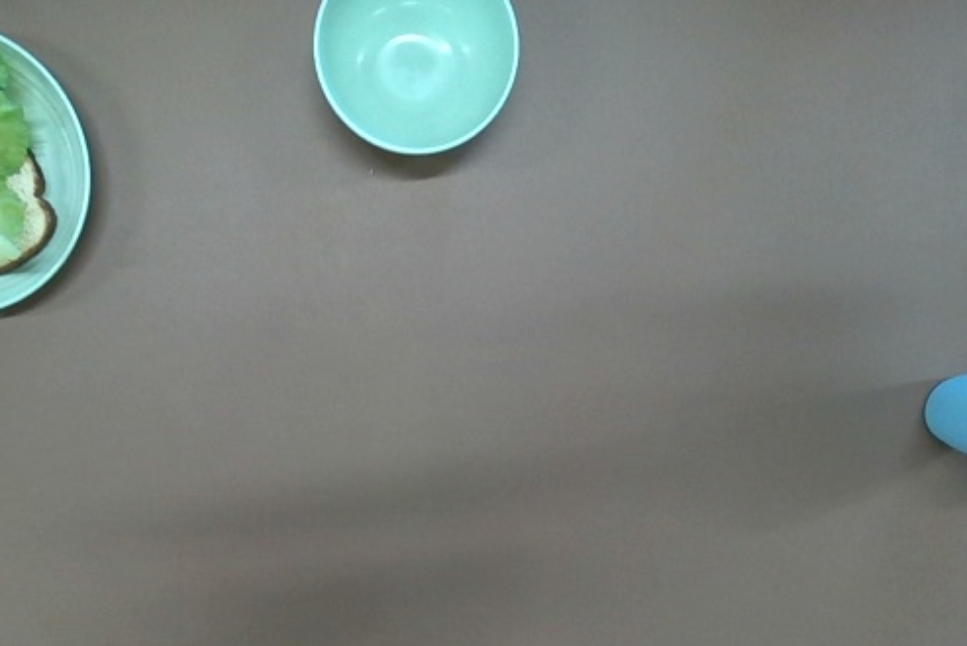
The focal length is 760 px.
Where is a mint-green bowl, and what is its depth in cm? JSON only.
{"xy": [418, 44], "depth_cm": 53.4}
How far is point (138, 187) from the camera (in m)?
0.556
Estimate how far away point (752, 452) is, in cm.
59.7
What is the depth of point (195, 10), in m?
0.539
